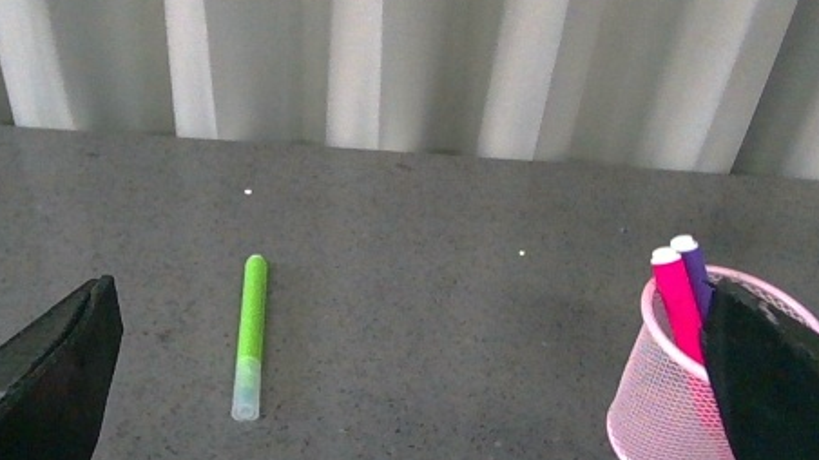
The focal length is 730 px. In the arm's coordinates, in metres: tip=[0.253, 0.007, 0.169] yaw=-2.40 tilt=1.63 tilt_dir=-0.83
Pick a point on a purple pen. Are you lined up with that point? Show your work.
Purple pen: at (691, 254)
Spot straight below the gripper: below the picture
Offset right in the picture ≈ 0.176 m
Offset up in the picture ≈ 0.224 m
Picture right, in the arm's axes = (cos(yaw), sin(yaw)) = (cos(-2.40), sin(-2.40)) = (-0.737, -0.675)
Picture up, in the arm's axes = (-sin(yaw), cos(yaw)) = (0.675, -0.737)
Move = offset right × picture right + offset up × picture up = 0.176 × (-0.737, -0.675) + 0.224 × (0.675, -0.737) = (0.021, -0.284) m
Target = tip + move = (0.253, 0.007) + (0.021, -0.284) = (0.274, -0.277) m
Distance to move = √(0.021² + (-0.284)²) = 0.285 m
Lined up (within 0.02 m)? 0.285 ≥ 0.02, so no
